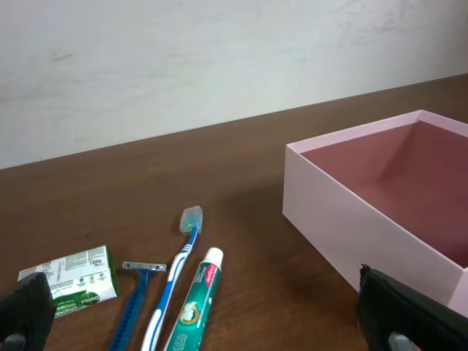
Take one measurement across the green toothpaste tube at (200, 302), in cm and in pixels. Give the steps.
True size ≈ 2.1 cm
Edges: (187, 297), (210, 307)
Apparent size = sqrt((210 - 187)^2 + (307 - 297)^2) = 25 px
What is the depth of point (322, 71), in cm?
66.4
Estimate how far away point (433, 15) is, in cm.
67.7
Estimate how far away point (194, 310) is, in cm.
26.0
